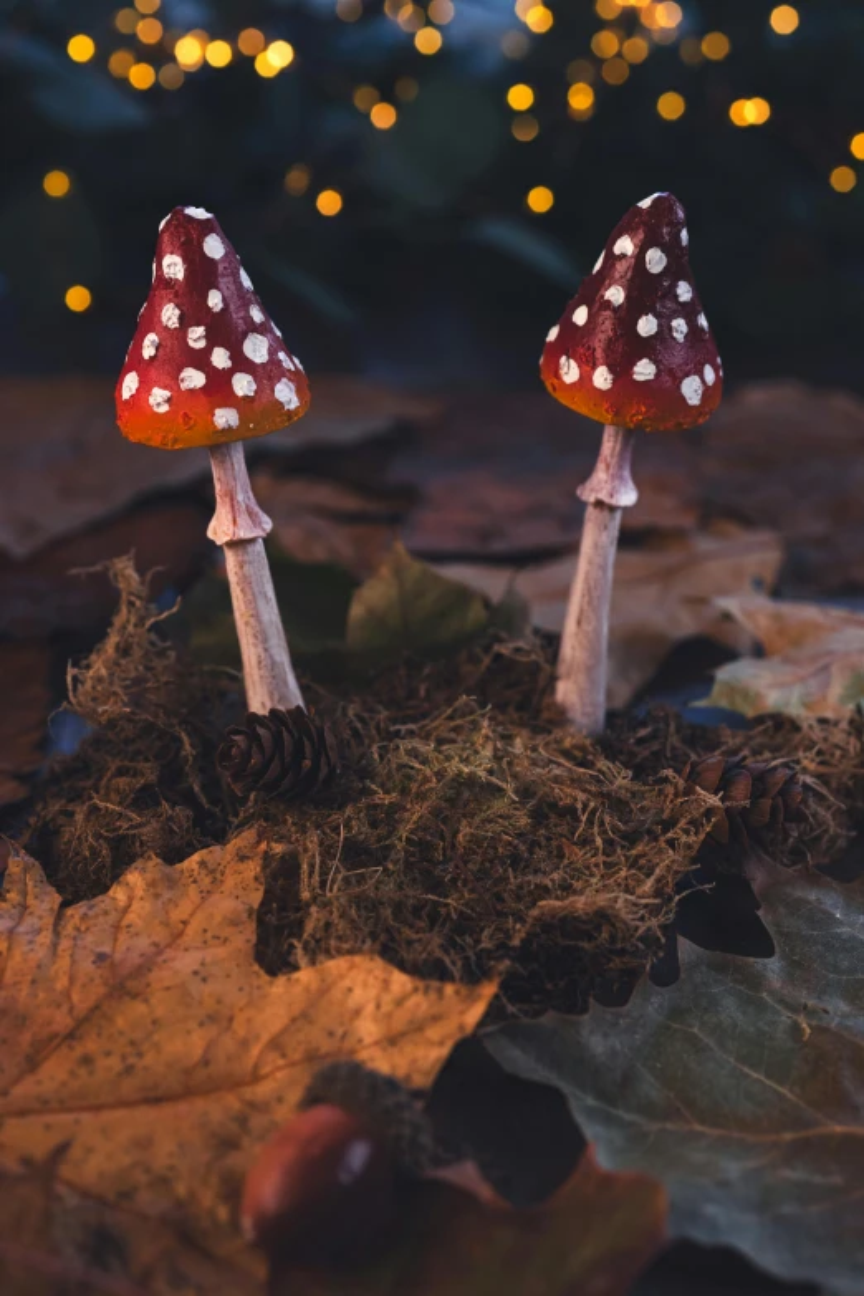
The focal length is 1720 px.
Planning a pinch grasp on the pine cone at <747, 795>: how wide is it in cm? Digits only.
2
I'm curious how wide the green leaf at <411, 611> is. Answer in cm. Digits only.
3
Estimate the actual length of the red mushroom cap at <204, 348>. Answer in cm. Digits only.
5
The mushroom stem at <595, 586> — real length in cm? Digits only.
7
